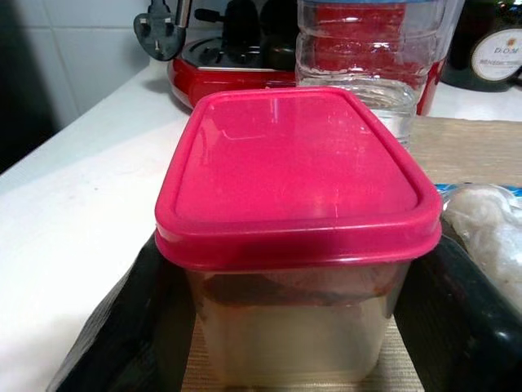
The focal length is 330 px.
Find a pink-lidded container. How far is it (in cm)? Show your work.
Location: (296, 211)
Opposite edges: (156, 238), (439, 238)
Apparent span = 439 - 156 = 283 px
True span ~ 5.5 cm
Depth = focal length * true span / apparent span = 330 * 5.5 / 283 = 6.4 cm
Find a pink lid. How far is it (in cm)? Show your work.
Location: (285, 177)
Opposite edges: (162, 186), (420, 169)
Apparent span = sqrt((420 - 162)**2 + (186 - 169)**2) = 259 px
True span ~ 5.8 cm
Depth = focal length * true span / apparent span = 330 * 5.8 / 259 = 7.4 cm
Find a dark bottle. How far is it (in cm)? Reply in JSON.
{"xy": [484, 56], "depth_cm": 35.2}
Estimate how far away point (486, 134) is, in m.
0.266
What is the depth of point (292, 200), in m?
0.068
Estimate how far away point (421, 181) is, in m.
0.070
